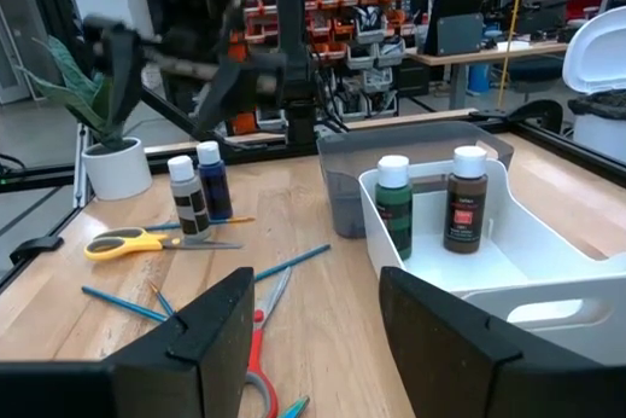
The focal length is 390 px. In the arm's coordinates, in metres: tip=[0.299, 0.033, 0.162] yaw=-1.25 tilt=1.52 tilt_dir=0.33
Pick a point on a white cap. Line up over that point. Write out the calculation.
White cap: at (392, 163)
Where the gripper would land: below the image
Gap right in the image ≈ 0.088 m
Gap up in the image ≈ 0.246 m
Image right, in the arm's axes = (cos(yaw), sin(yaw)) = (cos(-1.25), sin(-1.25)) = (0.315, -0.949)
Image up, in the arm's axes = (-sin(yaw), cos(yaw)) = (0.949, 0.315)
Move = gap right × image right + gap up × image up = 0.088 × (0.315, -0.949) + 0.246 × (0.949, 0.315) = (0.261, -0.006) m
Target = tip + move = (0.299, 0.033) + (0.261, -0.006) = (0.560, 0.027) m
Distance to move = √(0.261² + (-0.006)²) = 0.261 m
Already lined up (within 0.02 m)? 0.261 ≥ 0.02, so no
